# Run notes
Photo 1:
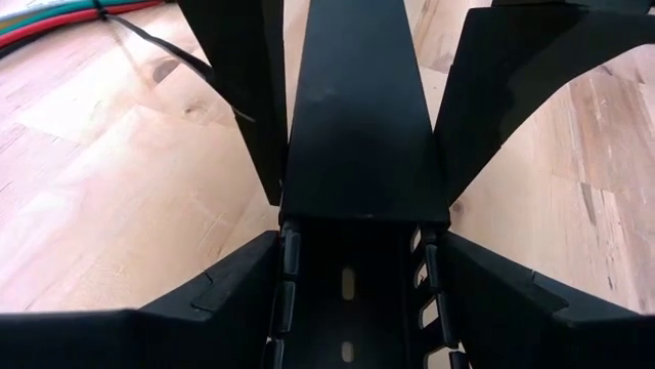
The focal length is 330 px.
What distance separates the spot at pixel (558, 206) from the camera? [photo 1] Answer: Close to 16.9 cm.
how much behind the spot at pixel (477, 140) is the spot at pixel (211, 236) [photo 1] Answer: Just about 4.4 cm.
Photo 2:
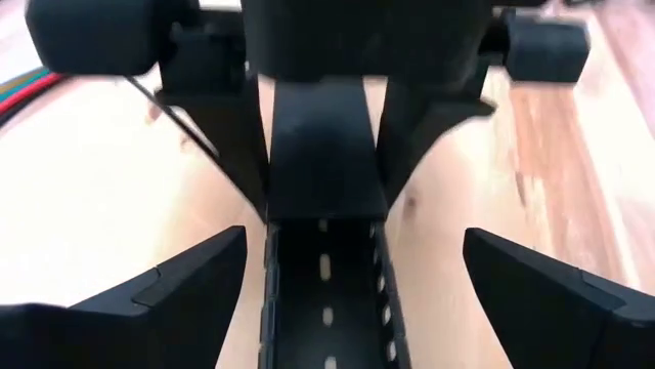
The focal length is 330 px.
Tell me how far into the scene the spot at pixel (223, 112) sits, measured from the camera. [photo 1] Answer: Looks like 18.6 cm.
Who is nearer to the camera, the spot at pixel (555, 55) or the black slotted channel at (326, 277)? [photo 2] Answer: That's the spot at pixel (555, 55).
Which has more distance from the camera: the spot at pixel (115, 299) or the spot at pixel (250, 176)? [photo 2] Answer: the spot at pixel (250, 176)
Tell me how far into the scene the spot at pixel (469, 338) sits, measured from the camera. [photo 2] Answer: The depth is 15.5 cm.
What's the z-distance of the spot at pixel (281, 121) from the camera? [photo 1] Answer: The camera is 9.4 cm from the spot at pixel (281, 121).
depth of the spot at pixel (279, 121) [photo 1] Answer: 9.2 cm.
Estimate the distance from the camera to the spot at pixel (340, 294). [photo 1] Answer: Somewhere near 10.9 cm.
